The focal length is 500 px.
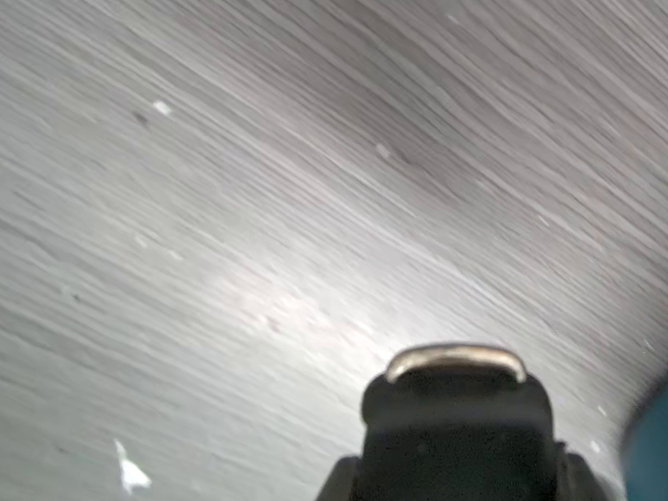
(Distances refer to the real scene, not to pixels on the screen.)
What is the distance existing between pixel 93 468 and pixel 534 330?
169 mm

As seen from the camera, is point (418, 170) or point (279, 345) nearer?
point (418, 170)

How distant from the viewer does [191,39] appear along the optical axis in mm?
158

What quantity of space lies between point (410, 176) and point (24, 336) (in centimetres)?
13.6

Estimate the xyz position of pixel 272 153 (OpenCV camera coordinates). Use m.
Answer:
(-0.018, -0.030, 0.169)

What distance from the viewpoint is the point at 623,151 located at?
0.164m

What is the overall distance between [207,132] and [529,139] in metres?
0.108

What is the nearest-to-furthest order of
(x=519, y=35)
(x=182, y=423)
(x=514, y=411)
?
(x=514, y=411) < (x=519, y=35) < (x=182, y=423)

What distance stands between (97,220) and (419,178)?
104 millimetres

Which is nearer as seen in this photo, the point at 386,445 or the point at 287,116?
the point at 386,445

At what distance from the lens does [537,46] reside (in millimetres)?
154

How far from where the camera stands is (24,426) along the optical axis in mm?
202

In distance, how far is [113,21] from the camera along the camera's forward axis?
0.158 m

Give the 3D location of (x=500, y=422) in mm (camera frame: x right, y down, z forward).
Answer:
(26, 25, 76)

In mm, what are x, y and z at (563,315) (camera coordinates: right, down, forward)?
(92, 25, 186)

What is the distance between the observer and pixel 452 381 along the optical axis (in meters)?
0.083

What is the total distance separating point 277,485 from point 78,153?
13.3 cm

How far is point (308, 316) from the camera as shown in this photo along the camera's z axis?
0.616ft

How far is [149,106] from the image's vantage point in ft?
0.542

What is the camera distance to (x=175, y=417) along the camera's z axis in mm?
201

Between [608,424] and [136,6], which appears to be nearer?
[136,6]

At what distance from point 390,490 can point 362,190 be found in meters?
0.107

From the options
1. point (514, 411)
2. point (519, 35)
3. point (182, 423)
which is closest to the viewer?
point (514, 411)
